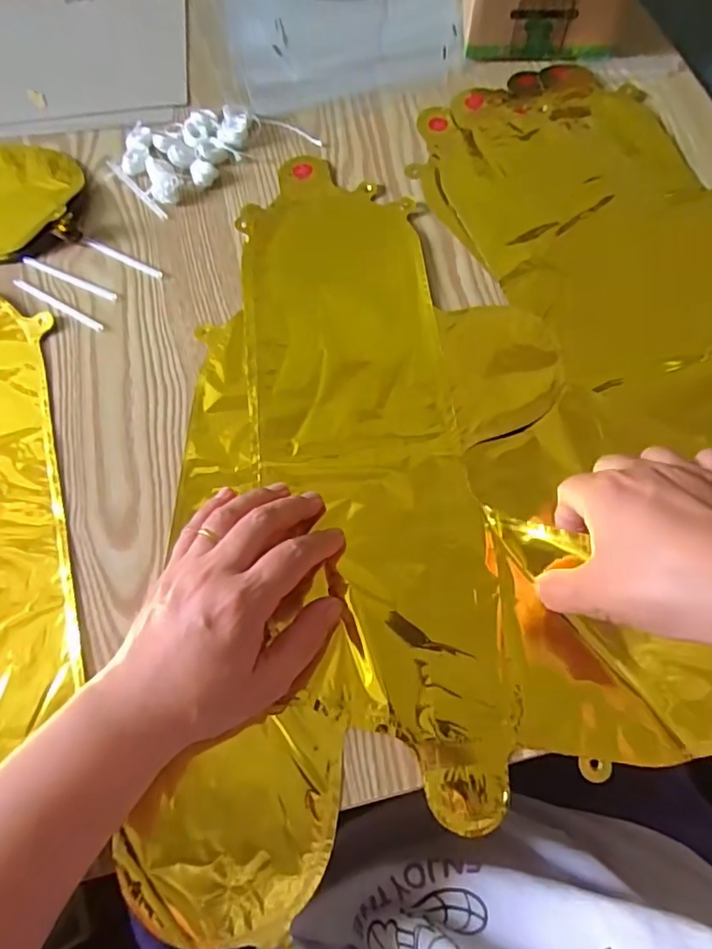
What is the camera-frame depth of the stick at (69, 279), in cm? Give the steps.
Edge pixels: (22, 259), (117, 299)
True size parallel to the image plane: about 7.5 cm
Size in the image = sqrt((117 - 22)^2 + (299 - 259)^2) = 103 px
Focal length: about 570 px
Distance from the camera = focal length * true size / size in the image = 570 * 7.5 / 103 = 41.5 cm
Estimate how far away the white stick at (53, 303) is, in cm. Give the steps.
Edge pixels: (13, 281), (103, 330)
True size parallel to the image plane: about 7.3 cm
Size in the image = sqrt((103 - 13)^2 + (330 - 281)^2) = 102 px
Distance from the camera = focal length * true size / size in the image = 570 * 7.3 / 102 = 40.8 cm
